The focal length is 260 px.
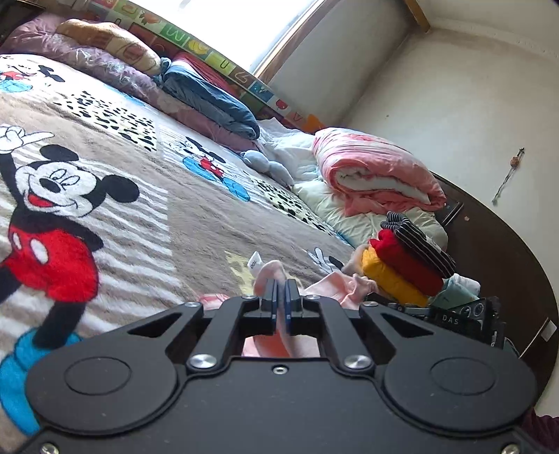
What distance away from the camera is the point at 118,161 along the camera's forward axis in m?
0.326

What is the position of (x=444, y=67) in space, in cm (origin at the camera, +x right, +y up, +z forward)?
(122.2, 117.3, 138.0)

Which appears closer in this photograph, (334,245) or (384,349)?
(384,349)

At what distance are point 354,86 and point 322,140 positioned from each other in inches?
40.53

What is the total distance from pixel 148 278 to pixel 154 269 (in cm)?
1.7

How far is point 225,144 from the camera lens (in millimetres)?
1103

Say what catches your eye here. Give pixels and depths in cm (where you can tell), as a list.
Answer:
- small white care label (255, 264)
- plush brown cartoon-mouse blanket (196, 217): 35.1 cm
- pale pink printed cotton garment (271, 276)
- rolled pink quilt (374, 171): 95.9 cm

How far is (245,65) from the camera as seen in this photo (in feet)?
4.929

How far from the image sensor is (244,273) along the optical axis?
315mm

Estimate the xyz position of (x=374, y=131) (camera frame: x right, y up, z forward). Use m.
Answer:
(0.689, 0.684, 1.730)

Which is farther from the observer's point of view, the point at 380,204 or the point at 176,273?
the point at 380,204

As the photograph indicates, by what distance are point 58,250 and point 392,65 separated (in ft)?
7.796

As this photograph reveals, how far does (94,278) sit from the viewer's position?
0.153m

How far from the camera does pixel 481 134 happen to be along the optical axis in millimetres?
1121

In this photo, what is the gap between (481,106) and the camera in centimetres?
113.3

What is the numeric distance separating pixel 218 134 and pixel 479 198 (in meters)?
1.359

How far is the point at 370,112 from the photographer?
1803 millimetres

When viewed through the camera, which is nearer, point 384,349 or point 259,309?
point 384,349
